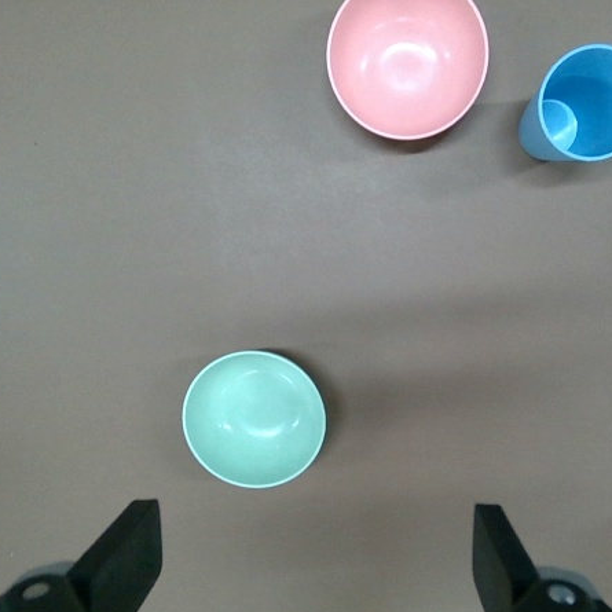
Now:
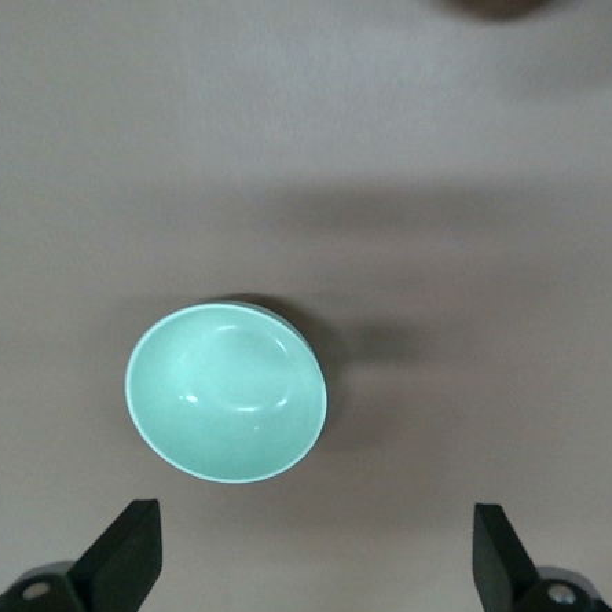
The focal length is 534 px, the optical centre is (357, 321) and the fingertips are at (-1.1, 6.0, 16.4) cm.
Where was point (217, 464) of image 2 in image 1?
[248, 473]
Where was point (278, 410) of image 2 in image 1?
[292, 430]
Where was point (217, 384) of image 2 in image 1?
[246, 414]
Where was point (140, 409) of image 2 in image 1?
[192, 433]
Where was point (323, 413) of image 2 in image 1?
[323, 429]
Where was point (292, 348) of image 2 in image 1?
[299, 384]
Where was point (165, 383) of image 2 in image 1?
[210, 414]
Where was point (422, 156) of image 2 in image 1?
[377, 241]
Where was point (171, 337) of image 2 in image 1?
[213, 379]
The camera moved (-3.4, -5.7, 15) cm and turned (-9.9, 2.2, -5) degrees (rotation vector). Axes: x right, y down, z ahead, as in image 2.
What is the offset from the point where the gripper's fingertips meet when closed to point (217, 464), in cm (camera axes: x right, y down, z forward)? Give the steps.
In image 1: (248, 473)
Lens distortion: small
Without the rotation = (248, 473) rotated by (9.9, -2.2, 5) degrees = (222, 367)
Disparity in y = 367 - 464 = -97 px
Pixels from centre = 367 - 321 = 46 px
Depth = (focal length × move down - pixels from centre × move ahead) / disparity = (534 × (-5.7) - 46 × 15) / (-97) = (-3043.8 - 690) / (-97) = -3733.8 / (-97) = 38.5 cm
Right of the camera = (x - centre x) × depth / focal length = (217 - 357) × 38.5 / 534 = -10.1 cm
Down from the camera = (y - centre y) × depth / focal length = (464 - 321) × 38.5 / 534 = 10.3 cm
From the fingertips = (right, down, depth) - fingertips = (-10.1, 10.3, 38.5) - (-1.1, 6.0, 16.4) = (-9.0, 4.3, 22.1) cm
Would closing now pinch that exact spot? no
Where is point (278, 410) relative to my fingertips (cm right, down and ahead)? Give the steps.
In image 1: (292, 430)
Lens distortion: small
Without the rotation = (292, 430) rotated by (9.9, -2.2, 5) degrees = (267, 330)
Disparity in y = 330 - 410 = -80 px
Pixels from centre = 330 - 321 = 9 px
Depth = (focal length × move down - pixels from centre × move ahead) / disparity = (534 × (-5.7) - 9 × 15) / (-80) = (-3043.8 - 135) / (-80) = -3178.8 / (-80) = 39.7 cm
Right of the camera = (x - centre x) × depth / focal length = (278 - 357) × 39.7 / 534 = -5.9 cm
Down from the camera = (y - centre y) × depth / focal length = (410 - 321) × 39.7 / 534 = 6.6 cm
From the fingertips = (right, down, depth) - fingertips = (-5.9, 6.6, 39.7) - (-1.1, 6.0, 16.4) = (-4.8, 0.6, 23.3) cm
Would closing now pinch that exact spot? no
